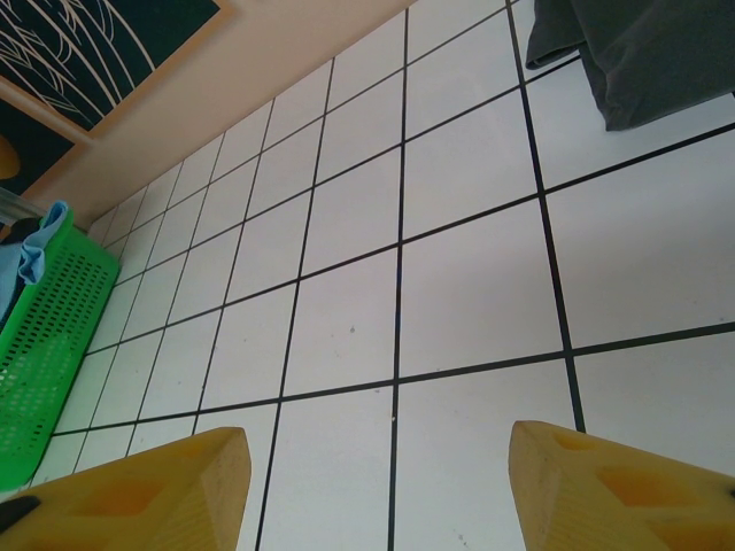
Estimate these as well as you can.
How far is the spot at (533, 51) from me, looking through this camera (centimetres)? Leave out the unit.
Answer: 30.8
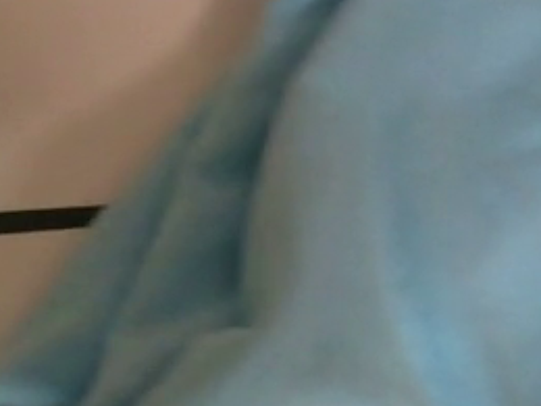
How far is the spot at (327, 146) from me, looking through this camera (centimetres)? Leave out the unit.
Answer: 16.0
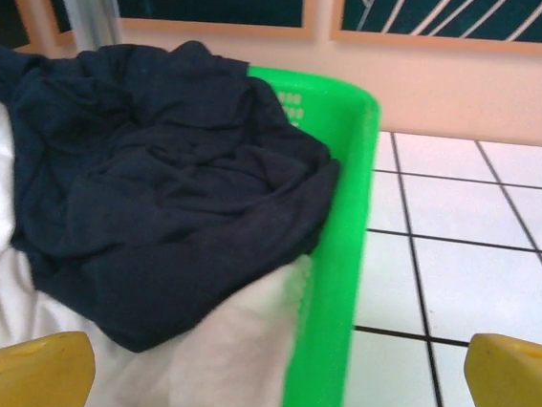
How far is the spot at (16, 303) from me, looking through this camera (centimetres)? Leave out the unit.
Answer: 17.1
